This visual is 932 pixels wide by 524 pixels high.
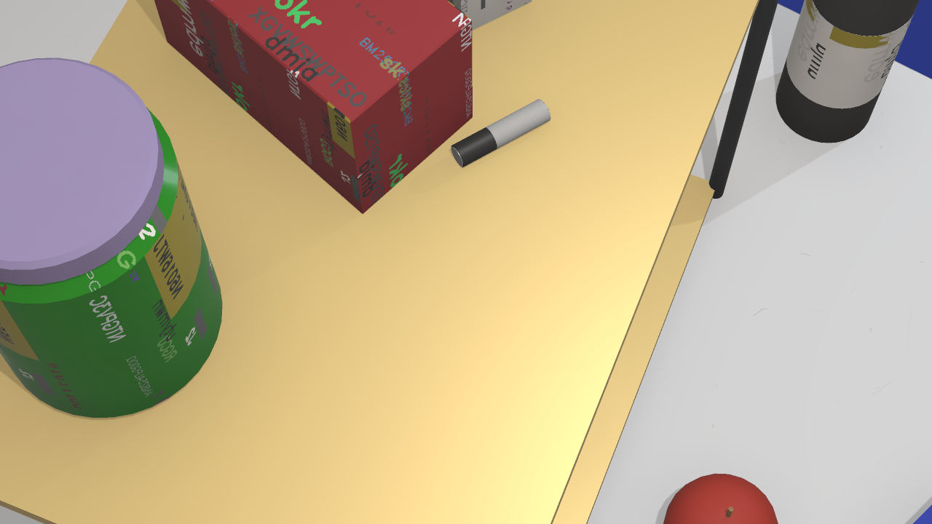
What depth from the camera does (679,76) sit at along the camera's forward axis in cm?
69.0

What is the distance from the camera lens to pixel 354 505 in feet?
1.982

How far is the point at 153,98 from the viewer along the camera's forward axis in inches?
27.03

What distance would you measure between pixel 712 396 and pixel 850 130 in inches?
7.67

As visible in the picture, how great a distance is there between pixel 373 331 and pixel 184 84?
0.146 meters

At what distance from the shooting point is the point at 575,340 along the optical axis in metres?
0.634

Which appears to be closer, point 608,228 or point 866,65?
point 608,228

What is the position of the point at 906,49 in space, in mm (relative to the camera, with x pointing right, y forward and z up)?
(521, 1872, 251)

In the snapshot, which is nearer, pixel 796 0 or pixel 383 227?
pixel 383 227

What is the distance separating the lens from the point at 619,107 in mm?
683

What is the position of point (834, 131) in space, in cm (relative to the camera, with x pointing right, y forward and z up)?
(22.5, 96.4, 8.0)

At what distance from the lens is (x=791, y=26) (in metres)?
1.016

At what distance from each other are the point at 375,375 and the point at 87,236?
15.6 centimetres

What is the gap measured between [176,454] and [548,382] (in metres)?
0.148

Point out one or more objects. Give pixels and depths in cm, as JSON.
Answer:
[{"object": "battery", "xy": [500, 132], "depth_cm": 66.6}]

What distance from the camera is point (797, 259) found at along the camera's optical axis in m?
0.941

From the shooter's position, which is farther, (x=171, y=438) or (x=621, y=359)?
(x=621, y=359)

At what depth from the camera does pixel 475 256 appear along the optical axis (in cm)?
65.1
